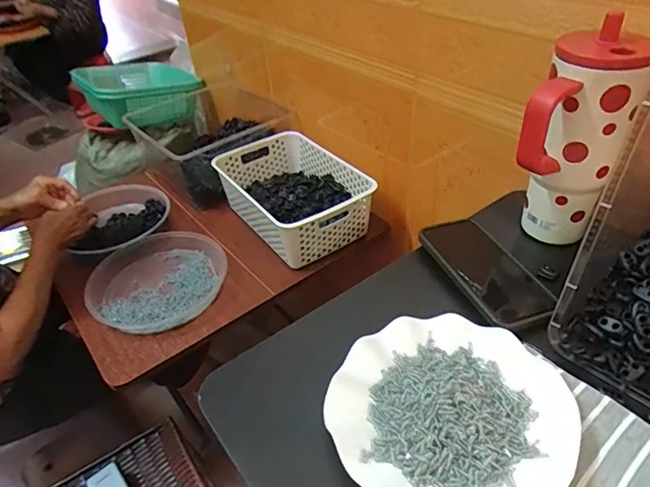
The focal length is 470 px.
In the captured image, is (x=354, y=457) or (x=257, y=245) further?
(x=257, y=245)

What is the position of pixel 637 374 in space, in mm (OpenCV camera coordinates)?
(259, 109, 394)

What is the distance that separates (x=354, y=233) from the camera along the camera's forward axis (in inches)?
35.59

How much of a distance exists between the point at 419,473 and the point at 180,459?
23.78 inches

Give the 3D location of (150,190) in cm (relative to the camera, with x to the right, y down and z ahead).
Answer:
(-38.9, -11.7, 105.4)

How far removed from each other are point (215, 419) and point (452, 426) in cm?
19.3

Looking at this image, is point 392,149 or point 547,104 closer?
point 547,104

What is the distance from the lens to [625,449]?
1.187 feet

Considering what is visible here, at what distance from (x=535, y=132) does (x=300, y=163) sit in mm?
678

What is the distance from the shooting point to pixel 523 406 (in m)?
0.38

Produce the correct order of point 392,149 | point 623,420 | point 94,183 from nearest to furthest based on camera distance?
point 623,420 → point 392,149 → point 94,183

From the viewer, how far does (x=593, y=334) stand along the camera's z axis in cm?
42.3

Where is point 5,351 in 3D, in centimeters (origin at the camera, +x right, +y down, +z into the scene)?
(-50.0, 17.0, 74.2)

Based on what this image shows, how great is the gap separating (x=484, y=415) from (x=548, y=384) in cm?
6.7

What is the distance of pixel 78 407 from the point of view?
3.020ft

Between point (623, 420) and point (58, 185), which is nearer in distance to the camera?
point (623, 420)

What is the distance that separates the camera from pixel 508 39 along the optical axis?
1.909ft

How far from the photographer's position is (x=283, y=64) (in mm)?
1125

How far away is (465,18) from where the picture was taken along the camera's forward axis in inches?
24.14

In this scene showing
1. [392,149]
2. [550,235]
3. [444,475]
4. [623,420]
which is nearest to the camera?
[444,475]

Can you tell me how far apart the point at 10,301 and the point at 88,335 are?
0.14 m

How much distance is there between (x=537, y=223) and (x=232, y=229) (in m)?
0.59

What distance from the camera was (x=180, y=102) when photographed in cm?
139.2
